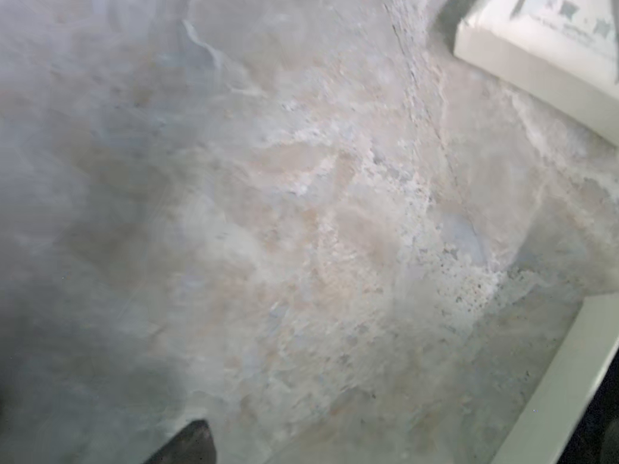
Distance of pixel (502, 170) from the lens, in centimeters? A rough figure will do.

About 13cm.

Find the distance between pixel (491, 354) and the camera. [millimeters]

Depth: 125mm.

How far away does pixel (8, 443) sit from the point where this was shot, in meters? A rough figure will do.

It's 0.16m away.

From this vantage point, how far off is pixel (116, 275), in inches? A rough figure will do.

It's about 6in away.

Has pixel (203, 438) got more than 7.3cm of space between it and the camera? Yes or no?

Yes

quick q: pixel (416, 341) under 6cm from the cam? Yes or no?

No

